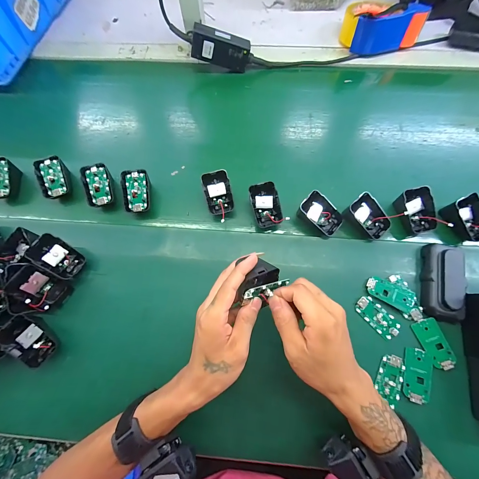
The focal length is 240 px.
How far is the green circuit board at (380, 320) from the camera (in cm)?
33.4
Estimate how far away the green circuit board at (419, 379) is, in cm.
31.1
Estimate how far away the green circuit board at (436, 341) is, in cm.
32.1
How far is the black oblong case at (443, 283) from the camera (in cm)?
33.7
